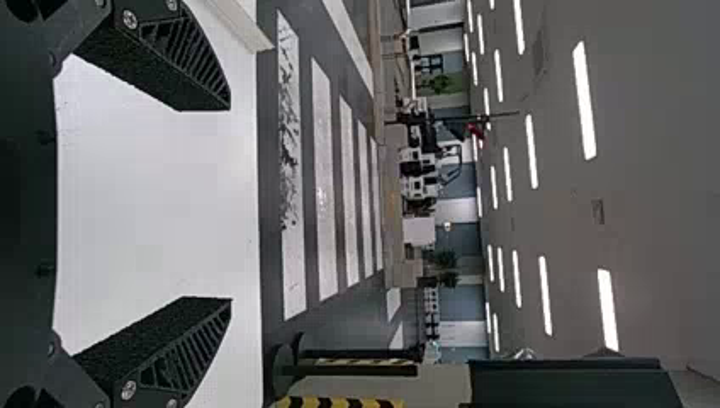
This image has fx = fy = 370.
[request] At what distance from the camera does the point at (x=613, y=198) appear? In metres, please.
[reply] 3.47 m
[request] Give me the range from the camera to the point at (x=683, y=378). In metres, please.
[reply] 2.37 m
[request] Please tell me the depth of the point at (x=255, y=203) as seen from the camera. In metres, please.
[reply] 0.70 m
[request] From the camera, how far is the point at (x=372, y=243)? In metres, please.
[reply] 5.77 m
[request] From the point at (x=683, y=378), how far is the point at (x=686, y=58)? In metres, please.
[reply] 2.06 m
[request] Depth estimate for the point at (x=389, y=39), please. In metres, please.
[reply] 7.19 m
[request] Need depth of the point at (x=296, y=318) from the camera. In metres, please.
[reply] 2.72 m
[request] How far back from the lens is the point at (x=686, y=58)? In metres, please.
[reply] 2.36 m
